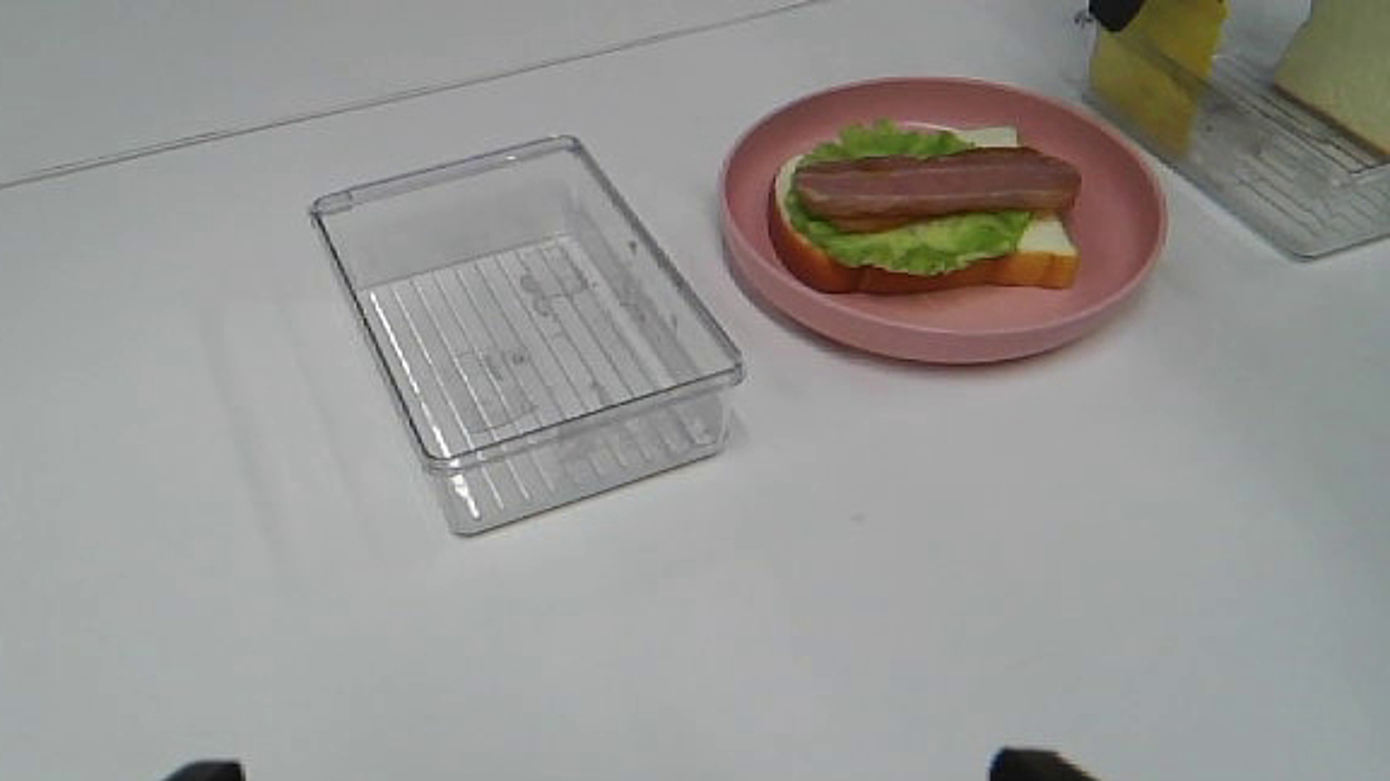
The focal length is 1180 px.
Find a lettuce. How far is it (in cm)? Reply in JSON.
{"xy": [947, 242], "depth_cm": 55.3}
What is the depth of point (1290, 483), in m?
0.484
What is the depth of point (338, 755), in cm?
41.1
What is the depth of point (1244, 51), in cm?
71.0
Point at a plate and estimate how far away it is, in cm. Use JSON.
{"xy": [981, 324], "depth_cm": 54.7}
